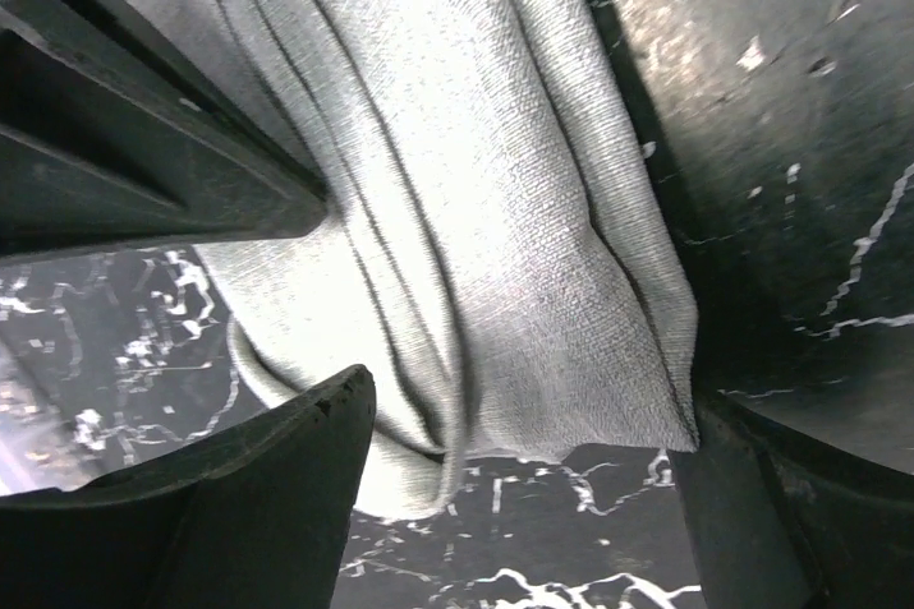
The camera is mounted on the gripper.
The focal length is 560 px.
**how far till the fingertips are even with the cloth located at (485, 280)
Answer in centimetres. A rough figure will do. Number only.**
2

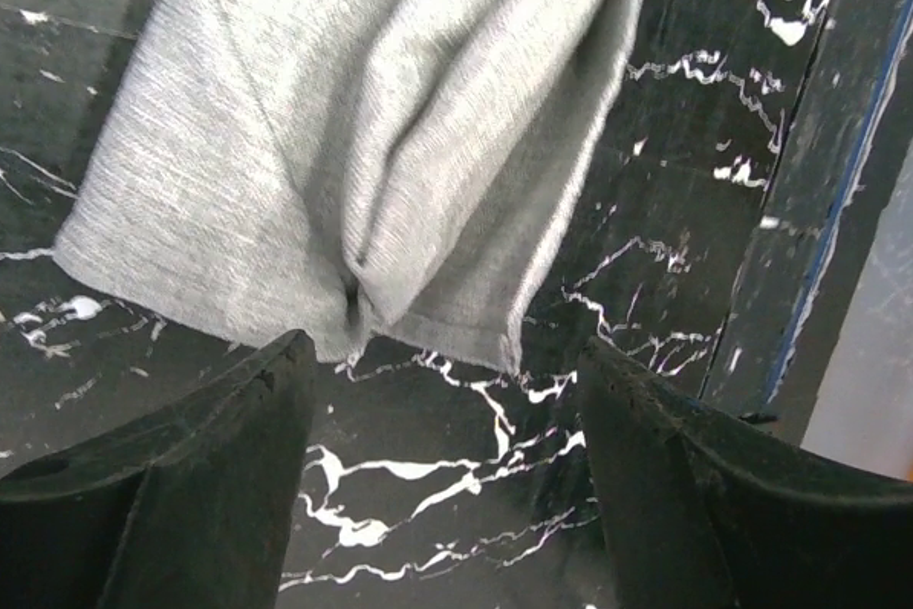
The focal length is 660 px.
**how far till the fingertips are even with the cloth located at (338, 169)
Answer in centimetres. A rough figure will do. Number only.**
5

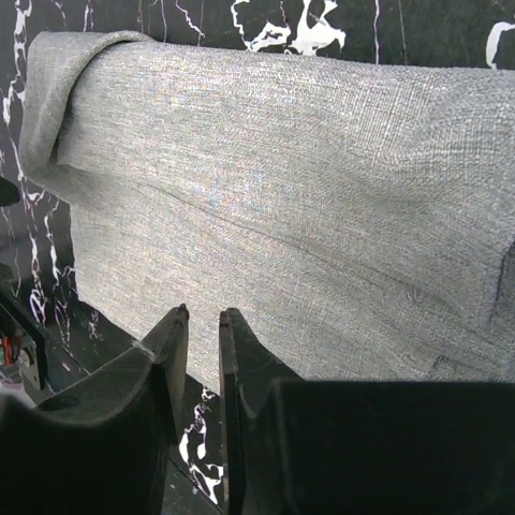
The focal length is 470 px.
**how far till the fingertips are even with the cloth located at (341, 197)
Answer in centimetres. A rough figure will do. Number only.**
4

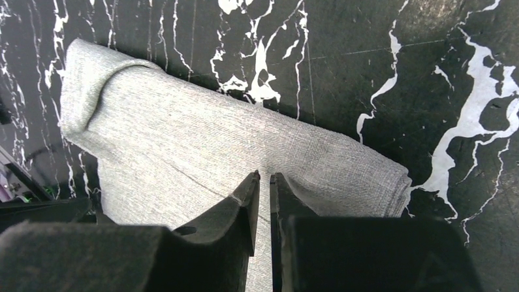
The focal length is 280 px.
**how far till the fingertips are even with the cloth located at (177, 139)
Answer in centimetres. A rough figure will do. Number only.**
4

